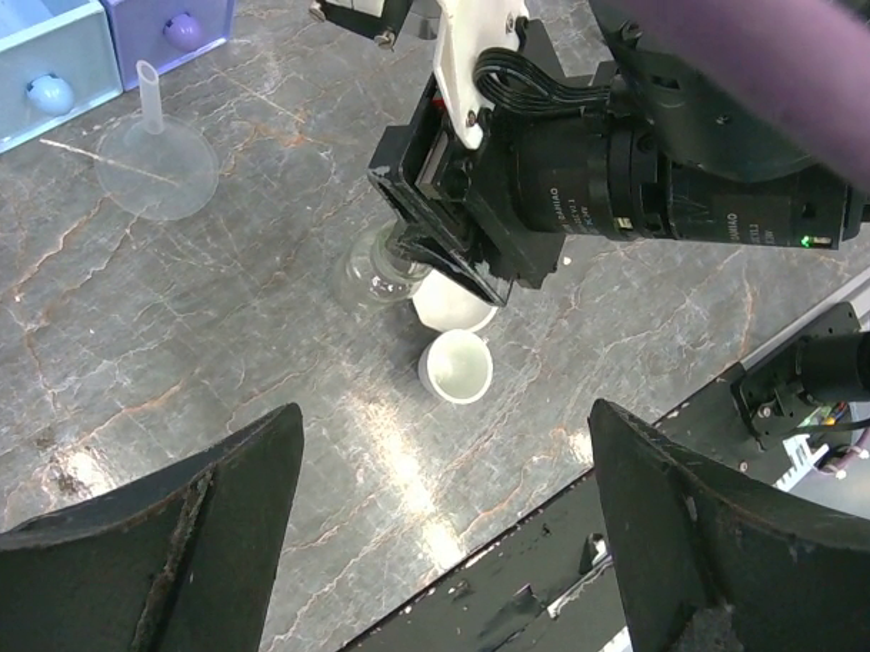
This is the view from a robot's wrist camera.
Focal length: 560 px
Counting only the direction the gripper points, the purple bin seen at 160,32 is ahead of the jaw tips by 24 cm.
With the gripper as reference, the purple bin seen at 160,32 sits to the left.
